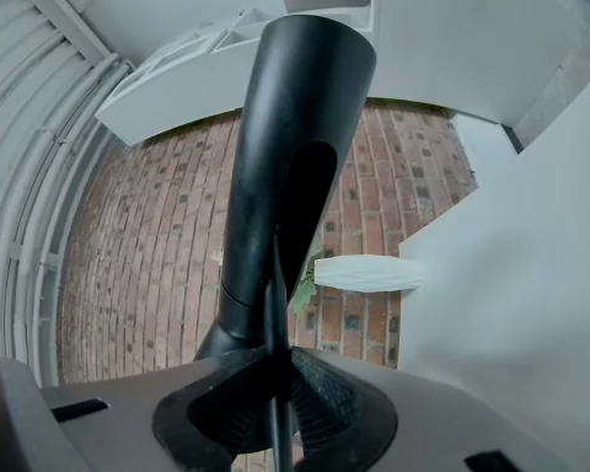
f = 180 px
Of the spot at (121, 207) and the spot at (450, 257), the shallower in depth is the spot at (450, 257).
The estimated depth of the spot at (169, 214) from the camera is 61.3 cm.
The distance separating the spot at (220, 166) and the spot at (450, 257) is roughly 71.7 cm.
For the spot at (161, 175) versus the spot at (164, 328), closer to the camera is the spot at (164, 328).
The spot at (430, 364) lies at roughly 23.3 cm from the camera.
